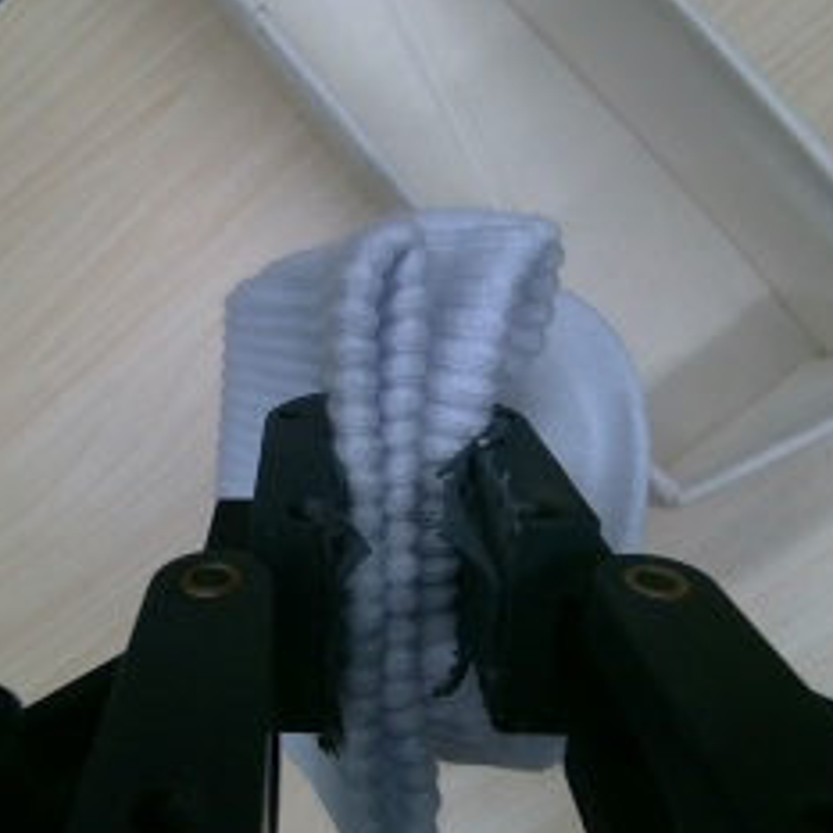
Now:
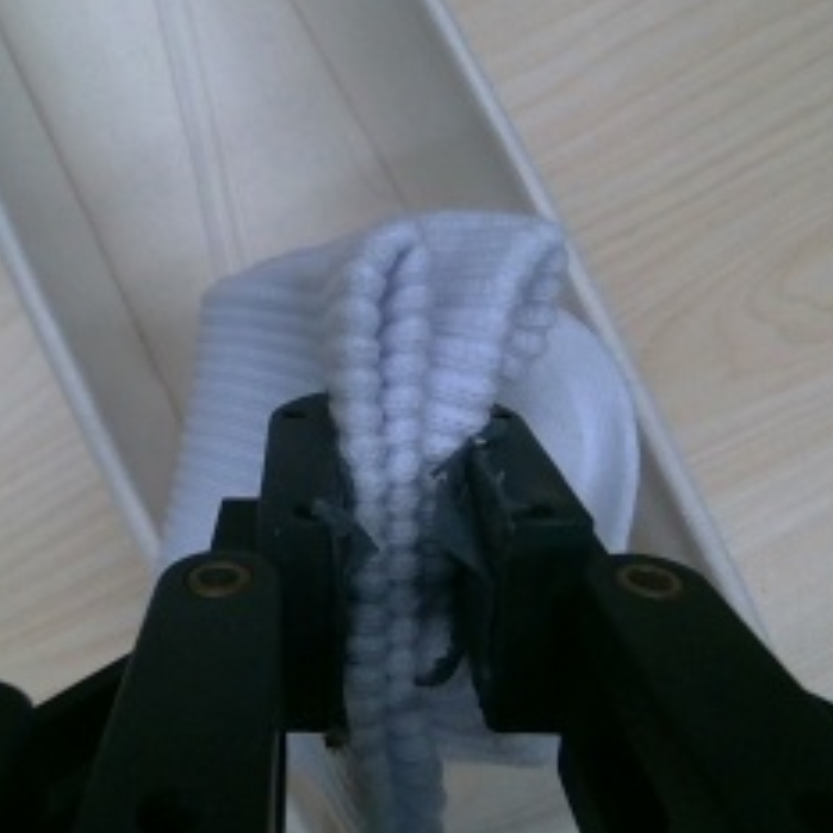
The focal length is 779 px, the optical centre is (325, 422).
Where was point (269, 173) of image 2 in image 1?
[493, 98]
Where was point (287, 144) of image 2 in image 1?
[502, 73]
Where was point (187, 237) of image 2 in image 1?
[443, 159]
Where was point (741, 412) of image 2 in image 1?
out of view
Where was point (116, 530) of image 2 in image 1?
hidden
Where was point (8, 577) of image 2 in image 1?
hidden
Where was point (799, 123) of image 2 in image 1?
out of view
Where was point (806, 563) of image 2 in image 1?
out of view
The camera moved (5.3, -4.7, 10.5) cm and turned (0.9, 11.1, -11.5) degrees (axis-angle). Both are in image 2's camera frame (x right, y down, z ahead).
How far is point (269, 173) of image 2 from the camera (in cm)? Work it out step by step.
Match in image 1: (493, 98)
Lens distortion: small
Corrected for the turn = (493, 98) rotated by (-0.9, -11.1, 11.5) degrees = (397, 145)
Parallax in x = 397 - 269 = 128 px
Pixels from centre = 397 - 325 = 72 px
Depth = (focal length * move right - pixels from centre * move ahead) / parallax = (779 * 5.3 - 72 * 10.5) / 128 = (4128.7 - 756) / 128 = 3372.7 / 128 = 26.3 cm
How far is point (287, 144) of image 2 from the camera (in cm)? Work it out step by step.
Match in image 1: (502, 73)
Lens distortion: small
Corrected for the turn = (502, 73) rotated by (-0.9, -11.1, 11.5) degrees = (410, 124)
Parallax in x = 410 - 287 = 123 px
Pixels from centre = 410 - 325 = 85 px
Depth = (focal length * move right - pixels from centre * move ahead) / parallax = (779 * 5.3 - 85 * 10.5) / 123 = (4128.7 - 892.5) / 123 = 3236.2 / 123 = 26.3 cm
